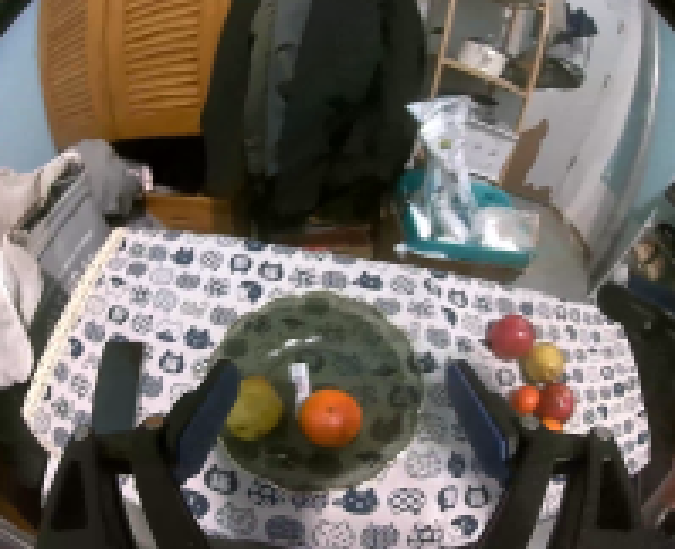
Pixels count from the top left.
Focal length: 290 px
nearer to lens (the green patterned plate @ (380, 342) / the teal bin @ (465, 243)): the green patterned plate
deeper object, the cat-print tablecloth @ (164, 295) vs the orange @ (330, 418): the cat-print tablecloth
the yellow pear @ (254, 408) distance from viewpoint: 260 mm
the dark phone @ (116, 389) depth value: 275 mm
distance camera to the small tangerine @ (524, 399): 315 mm
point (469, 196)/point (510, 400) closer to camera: point (510, 400)
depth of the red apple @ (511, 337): 362 mm
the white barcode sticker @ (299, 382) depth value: 343 mm
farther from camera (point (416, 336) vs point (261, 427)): point (416, 336)
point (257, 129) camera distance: 530 mm
